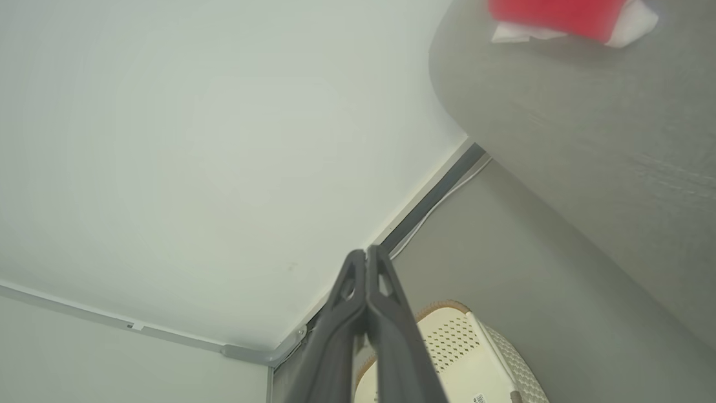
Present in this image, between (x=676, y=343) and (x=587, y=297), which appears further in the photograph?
(x=587, y=297)

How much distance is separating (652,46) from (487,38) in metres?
0.187

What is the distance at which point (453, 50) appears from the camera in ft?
1.419

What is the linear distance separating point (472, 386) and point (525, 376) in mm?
169

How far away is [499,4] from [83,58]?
2.278 feet

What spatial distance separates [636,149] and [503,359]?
29.8 cm

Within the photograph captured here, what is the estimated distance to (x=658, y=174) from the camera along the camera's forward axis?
6.80 inches

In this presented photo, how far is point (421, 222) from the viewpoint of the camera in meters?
0.902

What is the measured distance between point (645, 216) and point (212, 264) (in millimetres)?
918

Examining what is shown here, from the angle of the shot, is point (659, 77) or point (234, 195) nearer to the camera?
point (659, 77)

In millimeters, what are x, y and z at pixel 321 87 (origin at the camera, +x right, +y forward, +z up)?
(-78, 690, 239)

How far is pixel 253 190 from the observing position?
0.784 m

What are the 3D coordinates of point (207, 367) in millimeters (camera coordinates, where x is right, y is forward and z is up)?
(-473, 947, -518)

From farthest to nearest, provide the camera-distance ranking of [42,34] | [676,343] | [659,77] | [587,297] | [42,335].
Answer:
[42,335] > [42,34] > [587,297] > [676,343] > [659,77]

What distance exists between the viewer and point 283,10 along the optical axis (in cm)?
60.8

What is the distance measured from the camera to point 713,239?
6.05 inches

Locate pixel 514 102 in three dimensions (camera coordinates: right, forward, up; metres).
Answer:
(0.143, 0.297, 0.091)

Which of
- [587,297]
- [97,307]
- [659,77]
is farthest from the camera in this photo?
[97,307]

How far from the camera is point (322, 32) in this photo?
63.9 centimetres

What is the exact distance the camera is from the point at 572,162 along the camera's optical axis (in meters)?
0.237

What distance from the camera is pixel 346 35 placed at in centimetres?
64.9

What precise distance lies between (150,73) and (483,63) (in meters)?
0.599

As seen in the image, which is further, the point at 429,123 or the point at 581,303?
the point at 429,123
